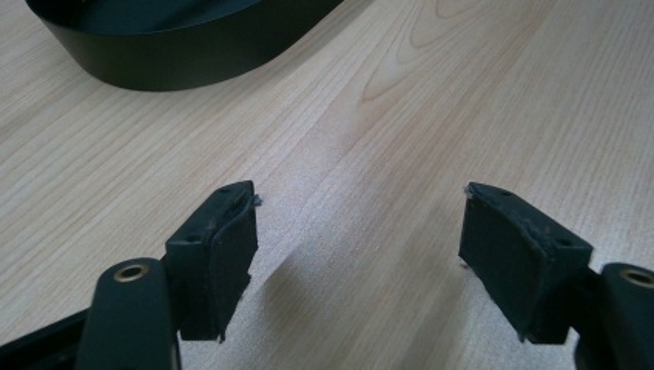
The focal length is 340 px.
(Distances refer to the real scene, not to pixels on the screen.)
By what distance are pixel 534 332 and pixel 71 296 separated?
0.459 feet

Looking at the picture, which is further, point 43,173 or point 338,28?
point 338,28

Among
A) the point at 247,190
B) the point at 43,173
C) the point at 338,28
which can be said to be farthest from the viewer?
the point at 338,28

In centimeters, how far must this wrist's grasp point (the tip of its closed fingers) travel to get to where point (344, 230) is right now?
1.3

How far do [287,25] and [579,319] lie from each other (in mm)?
165

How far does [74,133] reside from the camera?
0.155 meters

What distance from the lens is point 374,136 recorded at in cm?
14.4

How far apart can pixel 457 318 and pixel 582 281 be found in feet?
0.155

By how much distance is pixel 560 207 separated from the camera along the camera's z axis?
12.3 cm

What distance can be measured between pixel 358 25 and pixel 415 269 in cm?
13.6

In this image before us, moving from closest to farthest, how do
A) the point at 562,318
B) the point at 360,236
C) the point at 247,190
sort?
the point at 562,318, the point at 247,190, the point at 360,236

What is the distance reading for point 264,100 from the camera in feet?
0.520

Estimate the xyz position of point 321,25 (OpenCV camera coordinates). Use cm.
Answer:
(-0.3, -8.9, 18.6)

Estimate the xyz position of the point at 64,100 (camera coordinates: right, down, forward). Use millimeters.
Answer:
(-132, -42, 167)

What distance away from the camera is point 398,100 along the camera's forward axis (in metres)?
0.153

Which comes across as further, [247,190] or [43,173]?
[43,173]

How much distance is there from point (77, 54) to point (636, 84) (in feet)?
0.858

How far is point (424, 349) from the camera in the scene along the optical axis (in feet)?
0.333

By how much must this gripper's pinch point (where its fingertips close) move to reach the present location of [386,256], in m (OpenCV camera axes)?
(0.011, 0.018, 0.004)

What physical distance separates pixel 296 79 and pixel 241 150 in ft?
0.157

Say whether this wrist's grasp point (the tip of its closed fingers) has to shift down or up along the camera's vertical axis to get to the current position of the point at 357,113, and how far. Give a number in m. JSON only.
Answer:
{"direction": "up", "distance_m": 0.040}

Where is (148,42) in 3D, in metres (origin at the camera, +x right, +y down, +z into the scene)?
(-0.077, -0.062, 0.144)

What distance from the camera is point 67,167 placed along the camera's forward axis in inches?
5.70

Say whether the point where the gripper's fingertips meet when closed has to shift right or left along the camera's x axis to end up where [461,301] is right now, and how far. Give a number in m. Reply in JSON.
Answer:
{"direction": "right", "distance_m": 0.034}

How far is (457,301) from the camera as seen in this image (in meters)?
0.108

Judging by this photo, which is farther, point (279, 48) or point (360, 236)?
point (279, 48)

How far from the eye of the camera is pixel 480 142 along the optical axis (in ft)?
0.458
